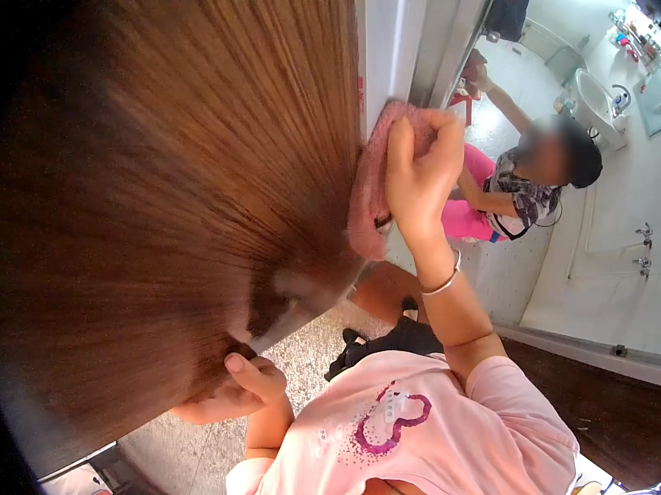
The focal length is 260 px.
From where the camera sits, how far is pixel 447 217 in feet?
3.92

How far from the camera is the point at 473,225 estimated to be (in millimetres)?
1139

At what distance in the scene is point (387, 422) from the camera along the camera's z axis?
215mm

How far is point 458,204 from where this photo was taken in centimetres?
111.1

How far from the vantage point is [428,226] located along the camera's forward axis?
228mm

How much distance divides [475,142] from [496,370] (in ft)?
5.80

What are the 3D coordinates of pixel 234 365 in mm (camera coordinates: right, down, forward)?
(-77, 90, 173)

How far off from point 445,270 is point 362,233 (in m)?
0.10

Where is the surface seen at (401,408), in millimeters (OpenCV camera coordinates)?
(71, 170, 223)

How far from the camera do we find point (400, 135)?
0.622 ft

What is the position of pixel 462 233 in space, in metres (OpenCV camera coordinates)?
(0.695, -0.080, 1.222)

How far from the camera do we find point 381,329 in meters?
1.42

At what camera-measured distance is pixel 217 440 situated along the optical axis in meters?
1.44

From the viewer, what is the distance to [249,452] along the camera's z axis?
0.31 meters

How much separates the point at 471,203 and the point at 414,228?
3.402ft
